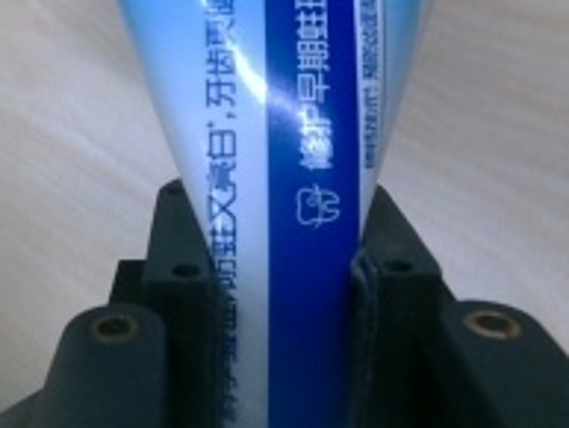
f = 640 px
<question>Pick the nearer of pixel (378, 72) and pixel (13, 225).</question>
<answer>pixel (378, 72)</answer>
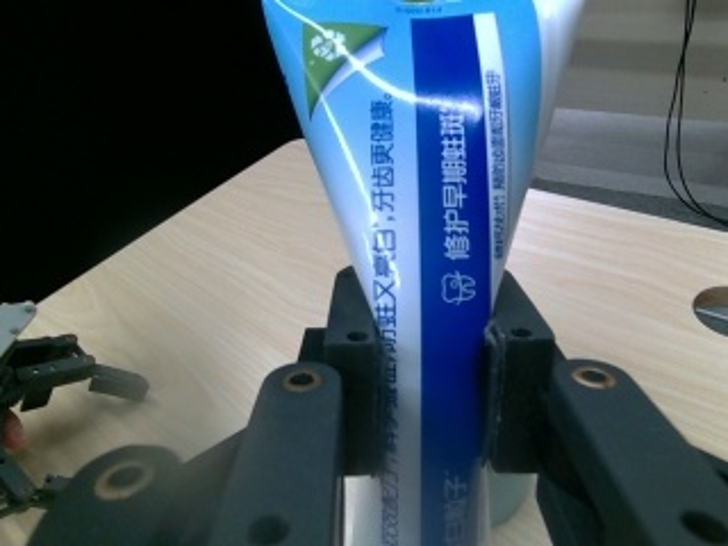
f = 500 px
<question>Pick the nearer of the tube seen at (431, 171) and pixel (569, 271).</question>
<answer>tube seen at (431, 171)</answer>
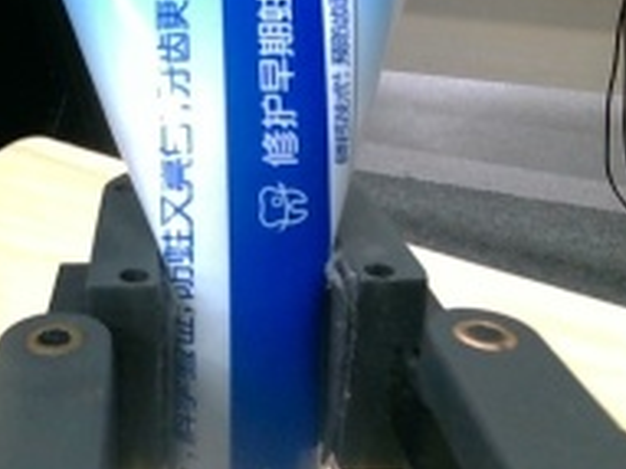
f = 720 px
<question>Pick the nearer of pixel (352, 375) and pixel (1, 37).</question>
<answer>pixel (352, 375)</answer>
